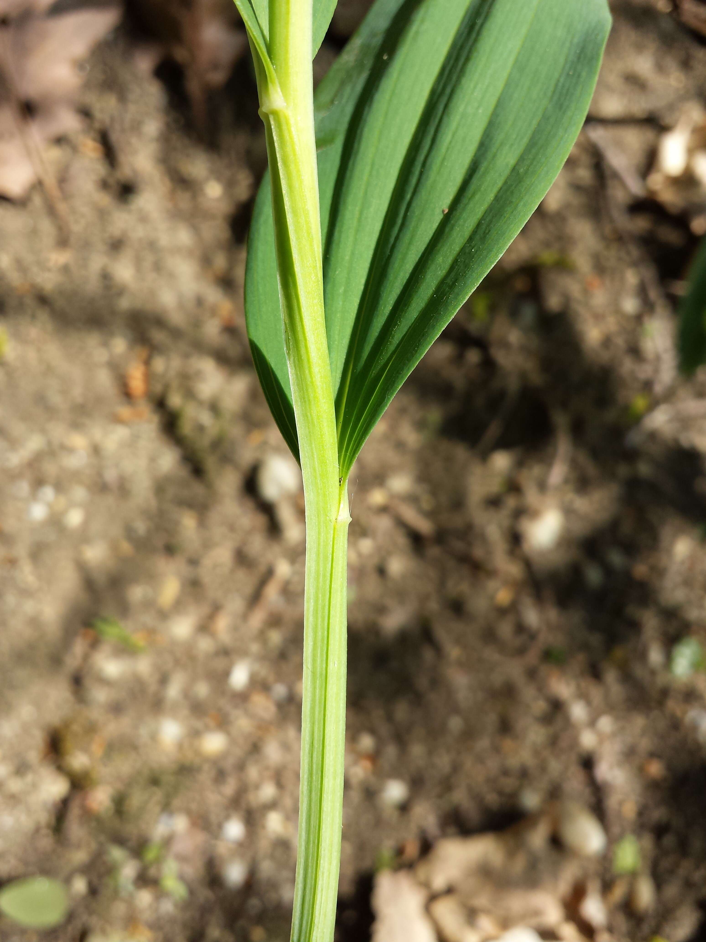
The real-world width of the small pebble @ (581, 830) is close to seven millimetres.
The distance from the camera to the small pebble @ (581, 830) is one hundred forty-four millimetres.
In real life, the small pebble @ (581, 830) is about ten millimetres long.
